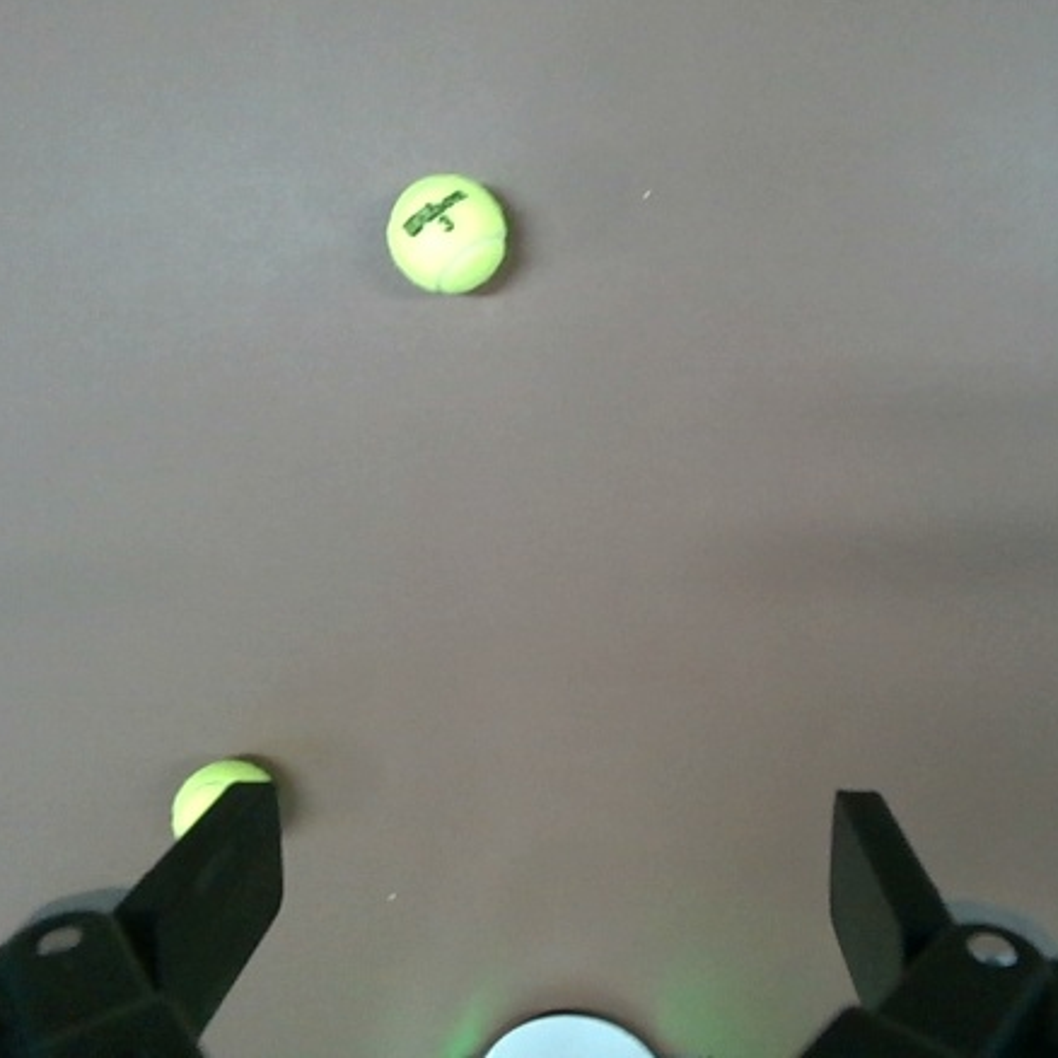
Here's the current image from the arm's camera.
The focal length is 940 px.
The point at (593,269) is 0.0 inches above the floor.
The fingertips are 18.1 inches off the floor.
